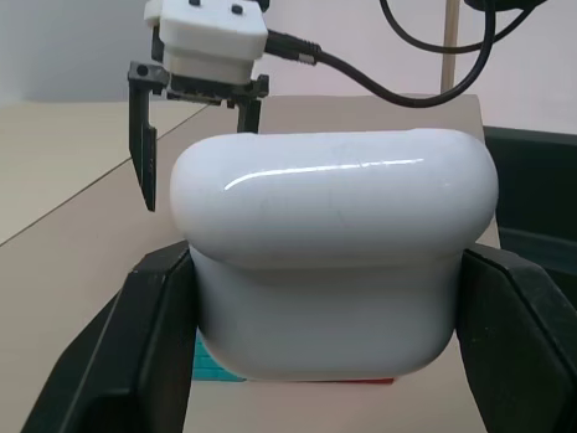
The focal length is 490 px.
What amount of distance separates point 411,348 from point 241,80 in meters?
0.212

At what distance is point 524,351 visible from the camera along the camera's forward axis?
0.223 ft

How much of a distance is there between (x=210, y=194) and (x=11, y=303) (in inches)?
12.01

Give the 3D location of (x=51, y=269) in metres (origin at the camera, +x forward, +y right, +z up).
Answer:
(0.353, -0.175, -0.039)

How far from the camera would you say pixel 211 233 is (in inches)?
2.98

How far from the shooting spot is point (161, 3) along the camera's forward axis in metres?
0.247

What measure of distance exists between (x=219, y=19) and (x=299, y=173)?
196mm

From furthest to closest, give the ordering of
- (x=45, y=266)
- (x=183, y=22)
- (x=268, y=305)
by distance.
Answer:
(x=45, y=266), (x=183, y=22), (x=268, y=305)

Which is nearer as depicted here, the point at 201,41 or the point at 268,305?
the point at 268,305

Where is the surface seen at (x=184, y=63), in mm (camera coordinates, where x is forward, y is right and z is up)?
(254, -54, 79)

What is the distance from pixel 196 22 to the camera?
237 mm

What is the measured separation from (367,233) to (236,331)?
3.1 cm

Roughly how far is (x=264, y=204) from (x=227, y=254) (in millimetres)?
11

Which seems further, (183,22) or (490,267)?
(183,22)

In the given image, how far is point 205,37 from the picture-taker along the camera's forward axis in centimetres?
24.2

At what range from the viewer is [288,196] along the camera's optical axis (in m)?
0.075

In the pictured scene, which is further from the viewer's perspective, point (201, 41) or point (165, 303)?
point (201, 41)

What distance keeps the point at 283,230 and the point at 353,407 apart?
0.169 m

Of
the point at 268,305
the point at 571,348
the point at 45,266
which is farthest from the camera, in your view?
the point at 45,266

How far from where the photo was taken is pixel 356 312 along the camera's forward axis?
8.7 centimetres

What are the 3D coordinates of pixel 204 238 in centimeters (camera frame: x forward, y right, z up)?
(7.6, -1.3, -0.4)

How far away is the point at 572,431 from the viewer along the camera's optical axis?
0.200ft

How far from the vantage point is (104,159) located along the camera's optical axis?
0.561 meters
